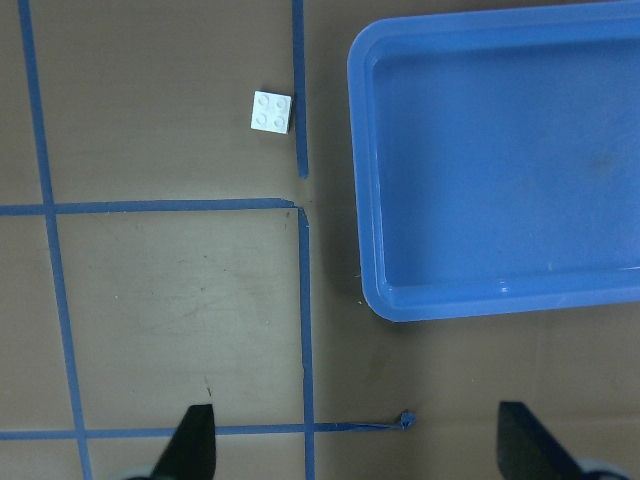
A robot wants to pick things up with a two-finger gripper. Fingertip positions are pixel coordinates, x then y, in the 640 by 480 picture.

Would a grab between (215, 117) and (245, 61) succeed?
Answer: No

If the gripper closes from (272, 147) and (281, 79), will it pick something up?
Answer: Yes

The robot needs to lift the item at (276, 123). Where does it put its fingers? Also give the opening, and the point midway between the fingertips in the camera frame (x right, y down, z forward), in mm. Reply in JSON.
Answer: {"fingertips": [[242, 108], [302, 118]], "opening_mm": 54, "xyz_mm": [-45, -116, 418]}

